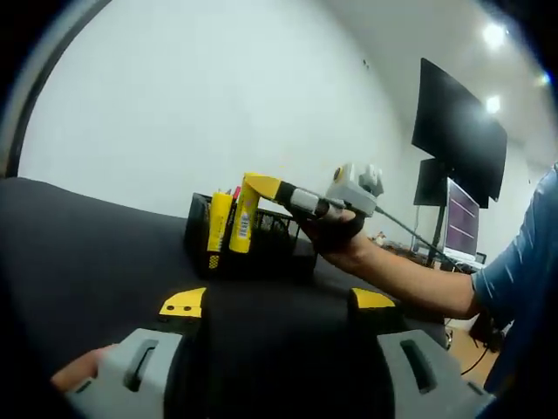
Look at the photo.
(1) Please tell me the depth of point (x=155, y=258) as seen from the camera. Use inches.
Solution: About 8.1 inches
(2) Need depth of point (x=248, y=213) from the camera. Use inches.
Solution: About 9.4 inches
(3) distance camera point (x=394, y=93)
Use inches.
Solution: About 58.4 inches
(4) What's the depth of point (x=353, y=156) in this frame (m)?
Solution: About 1.120 meters
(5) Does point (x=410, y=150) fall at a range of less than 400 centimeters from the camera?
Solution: Yes
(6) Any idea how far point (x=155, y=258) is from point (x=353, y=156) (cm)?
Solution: About 119.3 centimeters
